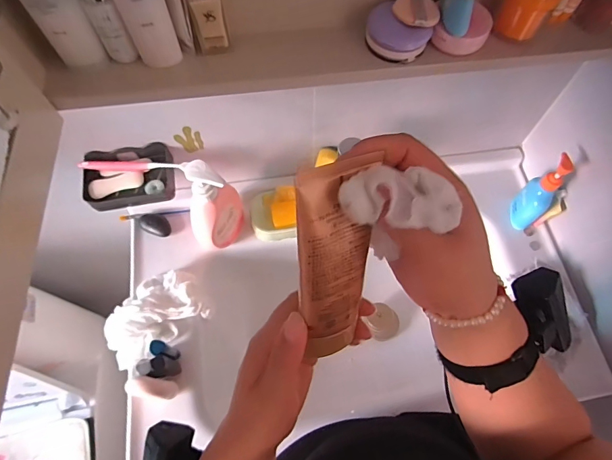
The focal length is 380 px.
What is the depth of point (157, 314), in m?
0.618
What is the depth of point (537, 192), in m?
0.696
